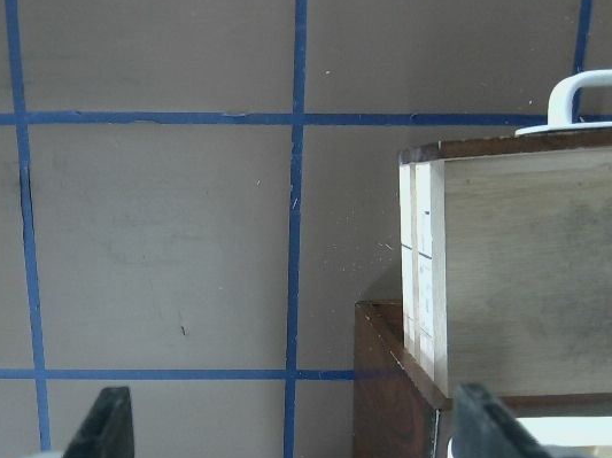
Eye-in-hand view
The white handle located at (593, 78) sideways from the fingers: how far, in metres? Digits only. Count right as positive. +0.183
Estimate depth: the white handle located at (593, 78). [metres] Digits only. 0.314
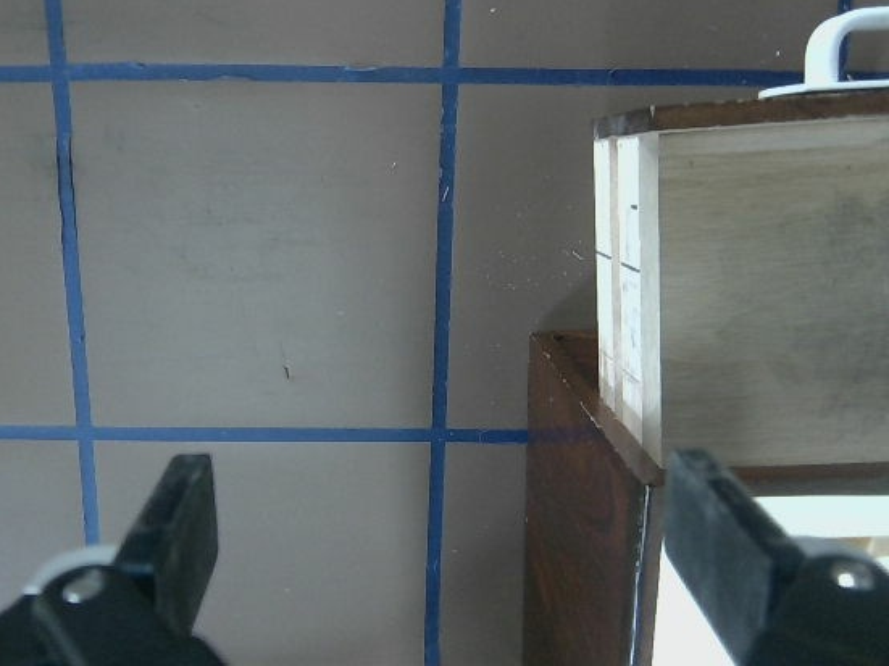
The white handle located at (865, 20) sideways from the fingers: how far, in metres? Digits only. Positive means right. +0.184
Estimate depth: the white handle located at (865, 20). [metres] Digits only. 0.312
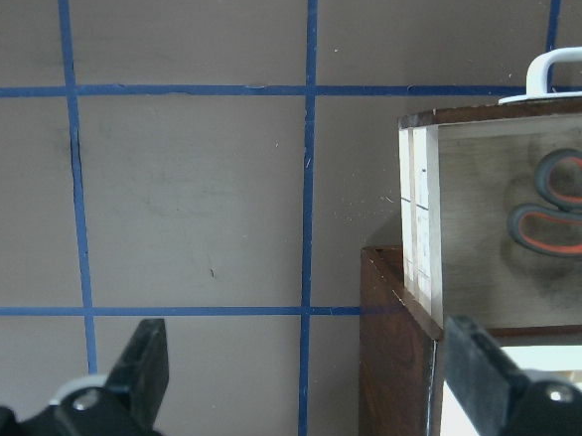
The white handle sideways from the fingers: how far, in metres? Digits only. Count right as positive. +0.167
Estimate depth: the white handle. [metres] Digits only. 0.317
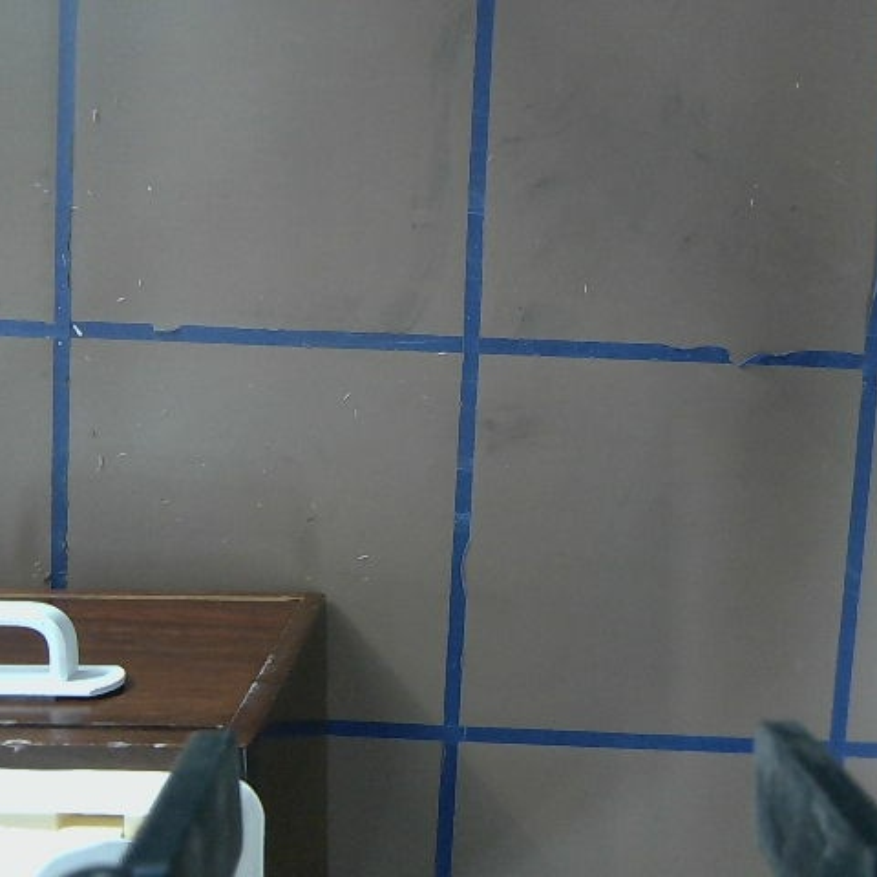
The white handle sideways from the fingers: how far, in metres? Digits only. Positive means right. -0.182
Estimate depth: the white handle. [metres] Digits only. 0.389
